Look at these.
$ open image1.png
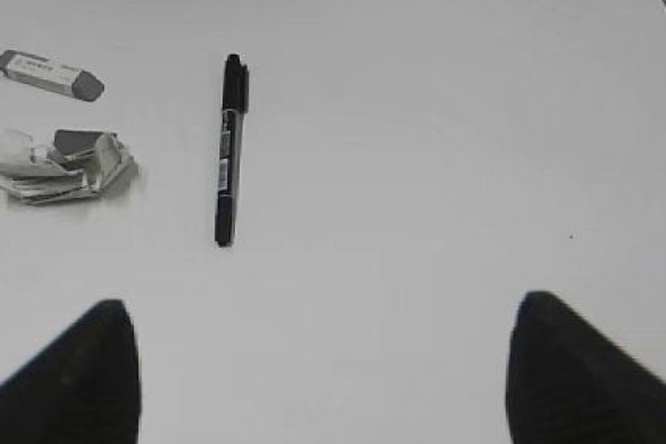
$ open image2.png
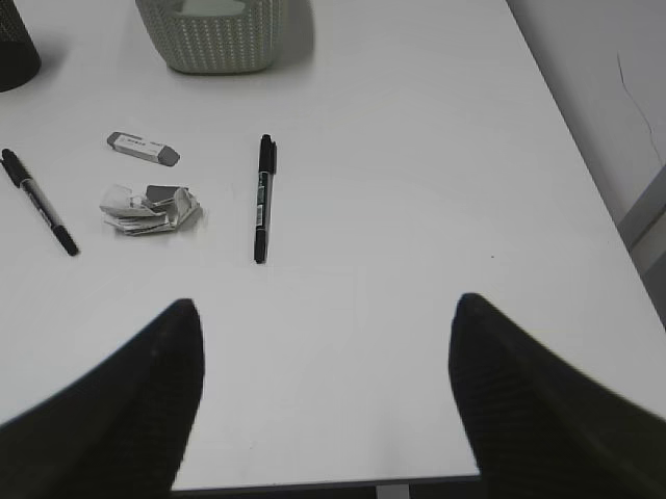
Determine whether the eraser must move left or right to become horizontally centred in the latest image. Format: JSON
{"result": "right"}
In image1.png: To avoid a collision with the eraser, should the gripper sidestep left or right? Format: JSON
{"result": "right"}
